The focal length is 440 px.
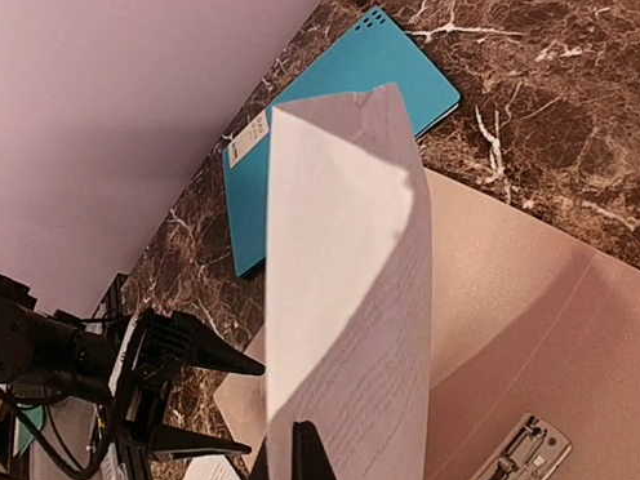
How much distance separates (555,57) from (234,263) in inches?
16.10

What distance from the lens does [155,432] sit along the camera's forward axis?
0.895 feet

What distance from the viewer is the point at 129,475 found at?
0.491 m

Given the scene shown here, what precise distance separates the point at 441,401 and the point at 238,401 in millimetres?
219

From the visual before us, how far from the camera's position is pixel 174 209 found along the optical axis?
2.431 feet

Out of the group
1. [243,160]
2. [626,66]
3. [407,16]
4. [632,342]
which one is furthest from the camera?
[243,160]

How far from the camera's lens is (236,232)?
52.6 cm

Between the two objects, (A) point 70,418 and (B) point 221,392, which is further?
(A) point 70,418

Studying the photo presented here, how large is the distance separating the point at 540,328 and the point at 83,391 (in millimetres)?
323

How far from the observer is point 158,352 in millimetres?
240

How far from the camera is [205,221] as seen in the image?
0.633 meters

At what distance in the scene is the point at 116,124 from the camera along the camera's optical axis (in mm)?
685

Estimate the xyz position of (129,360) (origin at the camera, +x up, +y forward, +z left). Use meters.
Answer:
(-0.071, 0.234, 0.109)

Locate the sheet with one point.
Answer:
[355, 293]

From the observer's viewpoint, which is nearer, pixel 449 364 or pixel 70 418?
pixel 449 364

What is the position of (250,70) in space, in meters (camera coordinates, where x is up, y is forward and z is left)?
(0.305, 0.748, 0.122)

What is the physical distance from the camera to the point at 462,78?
382 mm

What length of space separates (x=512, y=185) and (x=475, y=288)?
82mm
